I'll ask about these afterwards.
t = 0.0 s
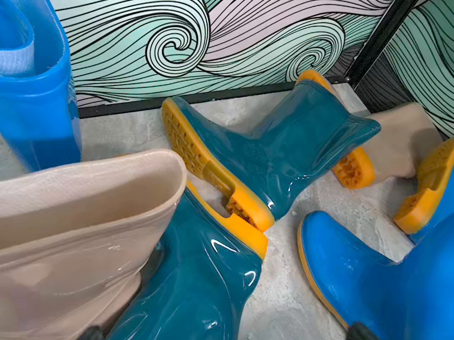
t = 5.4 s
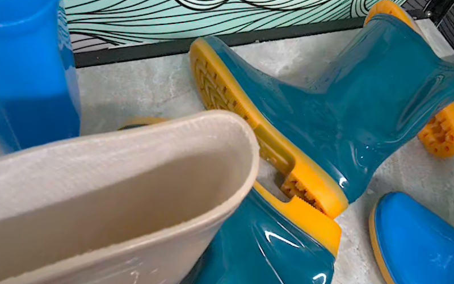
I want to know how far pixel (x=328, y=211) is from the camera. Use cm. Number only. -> 38.2
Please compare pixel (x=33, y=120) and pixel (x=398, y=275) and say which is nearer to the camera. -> pixel (x=33, y=120)
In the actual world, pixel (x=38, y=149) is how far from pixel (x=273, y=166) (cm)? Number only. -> 34.5
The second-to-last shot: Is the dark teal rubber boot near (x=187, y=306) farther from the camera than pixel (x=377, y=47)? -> no
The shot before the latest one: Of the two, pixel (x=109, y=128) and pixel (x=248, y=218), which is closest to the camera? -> pixel (x=248, y=218)
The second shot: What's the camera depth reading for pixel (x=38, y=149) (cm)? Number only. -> 12.8
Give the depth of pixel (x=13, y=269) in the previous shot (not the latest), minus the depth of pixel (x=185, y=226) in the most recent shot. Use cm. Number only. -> 2.7
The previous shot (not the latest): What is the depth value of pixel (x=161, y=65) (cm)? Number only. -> 54.5
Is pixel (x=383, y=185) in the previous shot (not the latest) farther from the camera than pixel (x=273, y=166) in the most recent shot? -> yes
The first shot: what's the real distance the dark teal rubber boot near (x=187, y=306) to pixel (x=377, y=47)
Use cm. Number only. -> 68.1
